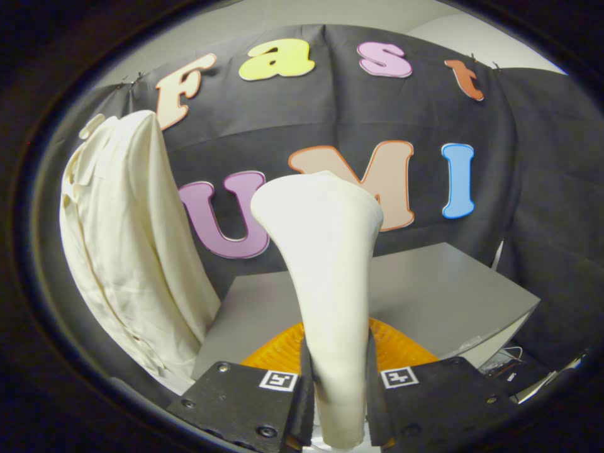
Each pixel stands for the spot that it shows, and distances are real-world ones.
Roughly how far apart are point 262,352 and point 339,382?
1.93 inches

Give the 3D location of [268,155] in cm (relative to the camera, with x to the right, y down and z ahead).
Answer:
(-9.4, -21.0, 49.3)

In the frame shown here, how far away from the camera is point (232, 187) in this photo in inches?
20.53

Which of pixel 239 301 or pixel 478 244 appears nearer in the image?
pixel 239 301

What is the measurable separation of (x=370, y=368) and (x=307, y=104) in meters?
0.591

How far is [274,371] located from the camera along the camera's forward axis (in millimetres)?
69

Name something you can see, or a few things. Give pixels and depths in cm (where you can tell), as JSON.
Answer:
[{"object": "steamer", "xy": [324, 283]}, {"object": "cream shirt", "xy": [123, 245]}, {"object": "grey table", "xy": [438, 302], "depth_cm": 24.0}]

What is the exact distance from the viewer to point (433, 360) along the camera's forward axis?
62mm

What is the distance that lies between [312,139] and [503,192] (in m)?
0.718

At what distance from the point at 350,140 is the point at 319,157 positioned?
9.8 cm

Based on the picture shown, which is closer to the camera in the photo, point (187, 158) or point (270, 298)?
point (270, 298)

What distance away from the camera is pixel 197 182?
0.521m

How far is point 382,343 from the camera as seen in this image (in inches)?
3.59

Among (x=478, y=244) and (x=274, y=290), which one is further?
(x=478, y=244)

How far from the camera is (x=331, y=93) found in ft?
1.437

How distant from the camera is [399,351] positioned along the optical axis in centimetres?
7.9

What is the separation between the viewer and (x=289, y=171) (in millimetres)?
507

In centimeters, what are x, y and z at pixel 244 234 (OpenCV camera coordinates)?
(-16.8, 2.7, 57.2)
